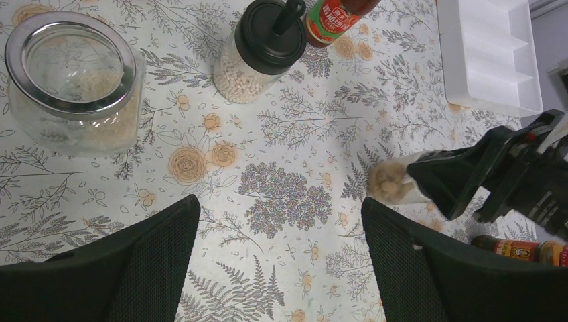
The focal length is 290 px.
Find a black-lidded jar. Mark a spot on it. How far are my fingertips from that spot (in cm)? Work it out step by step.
Where the fingertips would meet: pixel (281, 200), depth ~ 14.9 cm
Black-lidded jar: pixel (265, 45), depth ~ 24.4 cm
Forward = object depth - fingertip depth = 24.4 - 14.9 = 9.5 cm
Right of the fingertips ~ -1.5 cm
Down from the fingertips ~ -12.0 cm
Distance = sqrt(forward**2 + right**2 + down**2) = sqrt(9.5**2 + (-1.5)**2 + (-12.0)**2) = 15.4 cm
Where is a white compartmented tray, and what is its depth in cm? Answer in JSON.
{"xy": [485, 28], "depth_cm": 62.6}
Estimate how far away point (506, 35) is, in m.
0.648
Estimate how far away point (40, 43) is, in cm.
17.4
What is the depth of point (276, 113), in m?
0.363
